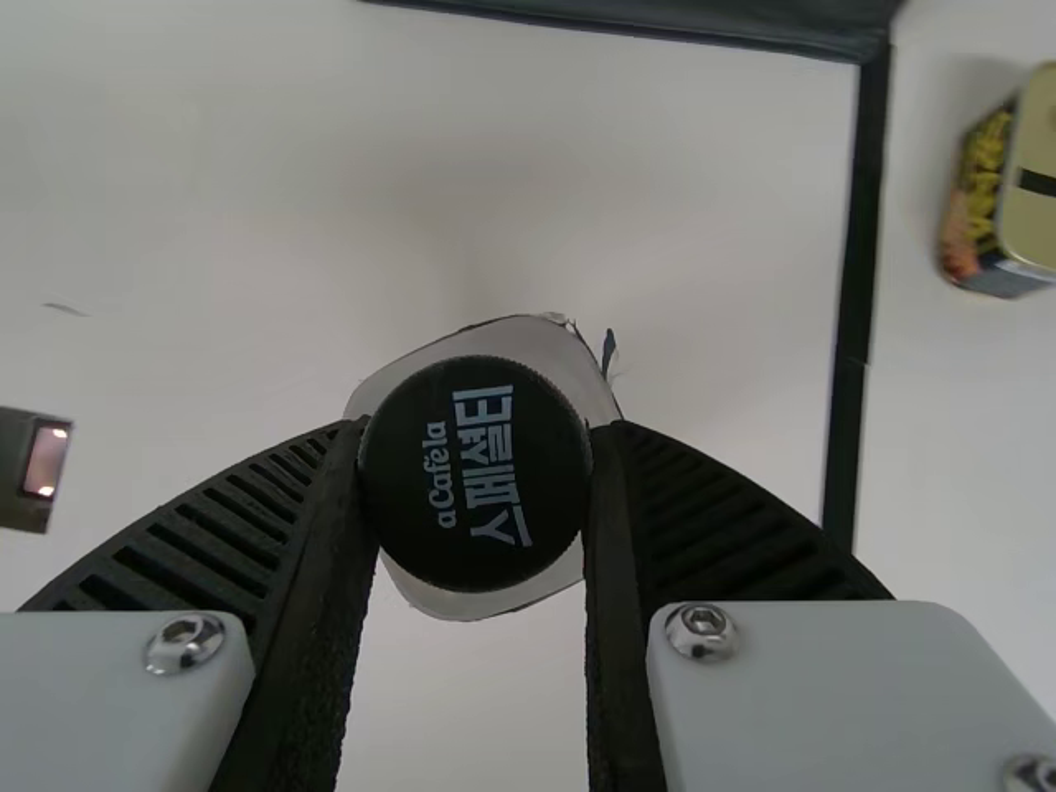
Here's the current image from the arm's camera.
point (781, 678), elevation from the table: 26.4 cm
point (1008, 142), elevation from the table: 4.3 cm
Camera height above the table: 32.6 cm
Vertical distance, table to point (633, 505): 23.2 cm
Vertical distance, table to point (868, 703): 26.6 cm
